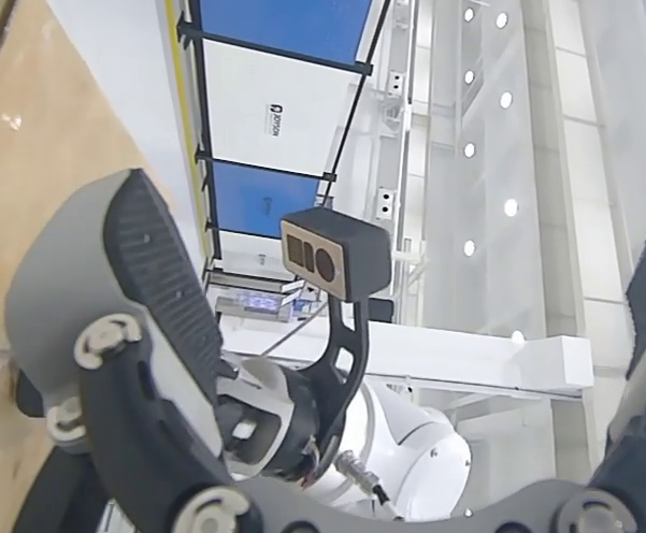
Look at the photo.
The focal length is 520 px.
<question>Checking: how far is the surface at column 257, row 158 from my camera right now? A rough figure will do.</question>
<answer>425 cm</answer>
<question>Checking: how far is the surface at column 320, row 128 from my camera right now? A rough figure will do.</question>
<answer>377 cm</answer>
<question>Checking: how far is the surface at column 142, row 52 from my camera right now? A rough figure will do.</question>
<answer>250 cm</answer>
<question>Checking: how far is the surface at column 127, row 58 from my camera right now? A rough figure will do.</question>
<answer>234 cm</answer>
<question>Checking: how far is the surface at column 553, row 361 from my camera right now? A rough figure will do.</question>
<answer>666 cm</answer>
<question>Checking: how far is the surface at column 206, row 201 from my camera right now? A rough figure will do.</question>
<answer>510 cm</answer>
